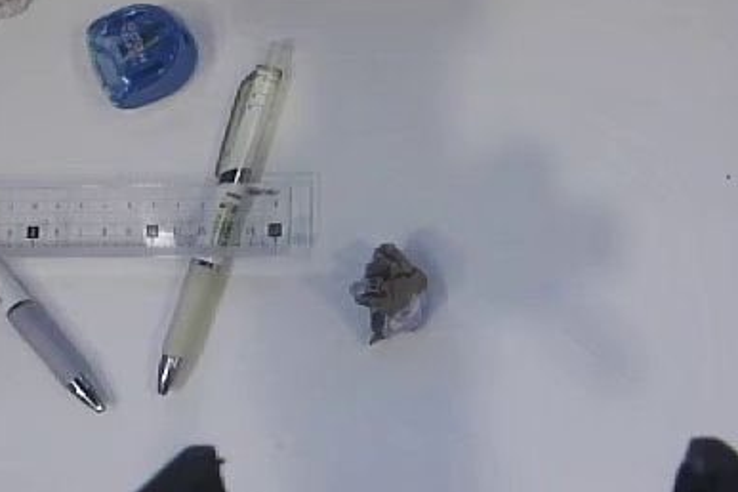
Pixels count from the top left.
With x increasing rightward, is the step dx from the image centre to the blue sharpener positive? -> no
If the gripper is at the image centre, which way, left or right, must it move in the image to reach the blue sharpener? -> left
